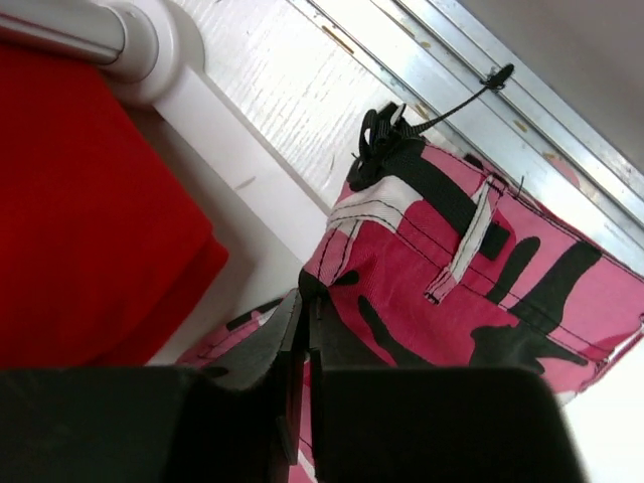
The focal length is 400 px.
Prompt: Does this frame include the waistband? Write 1 for yes and 0 for no.
Response: 1

Prompt: i need the depth for point (407,213)
[meters]
Response: Depth: 0.201 metres.

